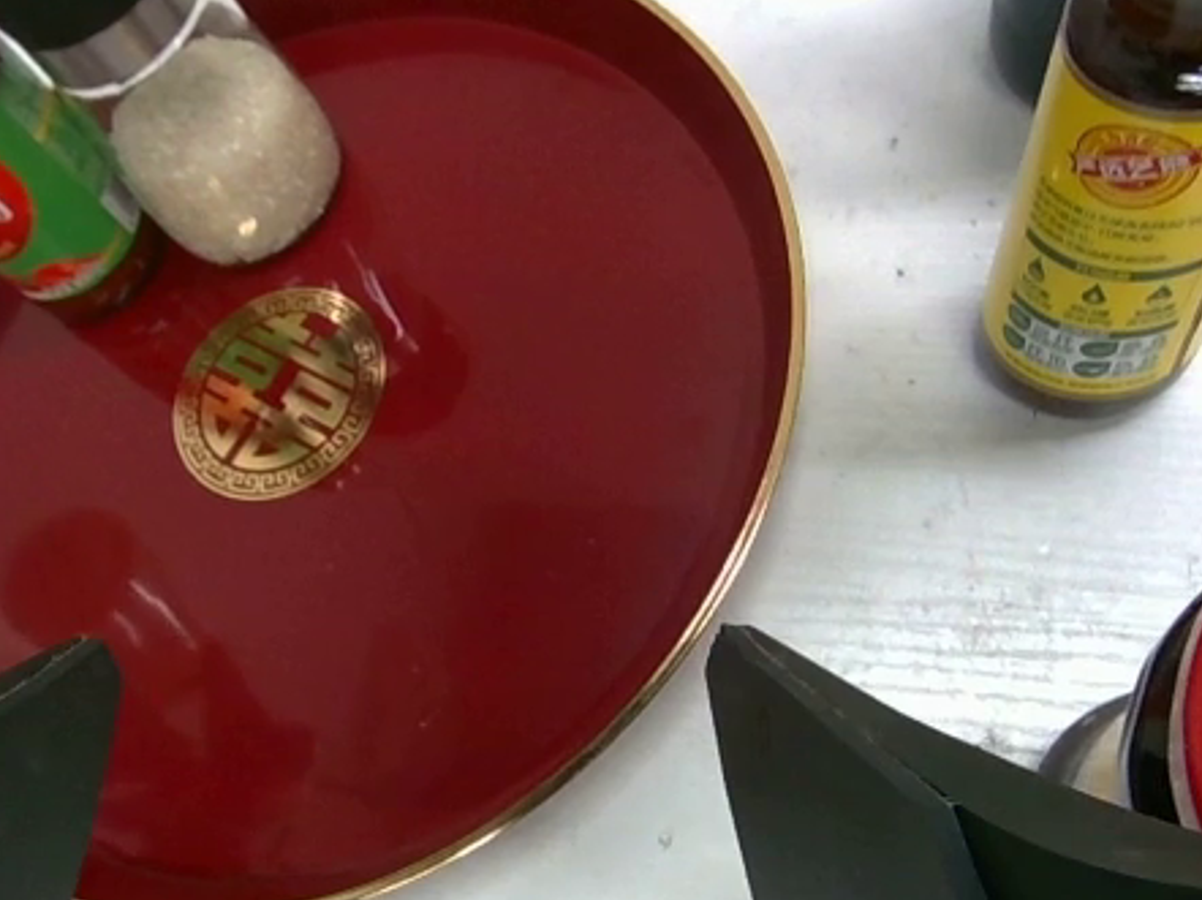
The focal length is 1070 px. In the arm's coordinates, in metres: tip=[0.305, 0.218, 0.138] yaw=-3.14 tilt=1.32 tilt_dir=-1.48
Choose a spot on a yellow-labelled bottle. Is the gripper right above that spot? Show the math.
Yellow-labelled bottle: at (1181, 66)
Spot straight below the gripper: (578, 779)
Offset right in the image: about 0.117 m
Offset up in the image: about 0.078 m
Image right, in the arm's axes = (cos(yaw), sin(yaw)) = (cos(-3.14), sin(-3.14)) = (-1.000, -0.002)
Image up, in the arm's axes = (-sin(yaw), cos(yaw)) = (0.002, -1.000)
Move = offset right * image right + offset up * image up = 0.117 * (-1.000, -0.002) + 0.078 * (0.002, -1.000) = (-0.117, -0.078) m
New position = tip + move = (0.305, 0.218) + (-0.117, -0.078) = (0.188, 0.140) m
Length of the move = sqrt((-0.117)^2 + (-0.078)^2) = 0.141 m
Lined up (within 0.02 m)? 0.141 >= 0.02, so no
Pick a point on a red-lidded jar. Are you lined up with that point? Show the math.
Red-lidded jar: at (1197, 751)
Spot straight below the gripper: (578, 779)
Offset right in the image: about 0.087 m
Offset up in the image: about -0.024 m (measured in the arm's xy plane; from this camera angle, the point appears above the landing spot)
Image right, in the arm's axes = (cos(yaw), sin(yaw)) = (cos(-3.14), sin(-3.14)) = (-1.000, -0.002)
Image up, in the arm's axes = (-sin(yaw), cos(yaw)) = (0.002, -1.000)
Move = offset right * image right + offset up * image up = 0.087 * (-1.000, -0.002) + (-0.024) * (0.002, -1.000) = (-0.087, 0.024) m
New position = tip + move = (0.305, 0.218) + (-0.087, 0.024) = (0.218, 0.242) m
Length of the move = sqrt((-0.087)^2 + 0.024^2) = 0.090 m
Lined up (within 0.02 m)? 0.090 >= 0.02, so no
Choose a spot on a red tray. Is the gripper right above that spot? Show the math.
Red tray: at (376, 624)
Spot straight below the gripper: (578, 779)
Offset right in the image: about -0.054 m
Offset up in the image: about 0.047 m
Image right, in the arm's axes = (cos(yaw), sin(yaw)) = (cos(-3.14), sin(-3.14)) = (-1.000, -0.002)
Image up, in the arm's axes = (-sin(yaw), cos(yaw)) = (0.002, -1.000)
Move = offset right * image right + offset up * image up = -0.054 * (-1.000, -0.002) + 0.047 * (0.002, -1.000) = (0.054, -0.047) m
New position = tip + move = (0.305, 0.218) + (0.054, -0.047) = (0.359, 0.171) m
Length of the move = sqrt(0.054^2 + (-0.047)^2) = 0.072 m
Lined up (within 0.02 m)? 0.072 >= 0.02, so no
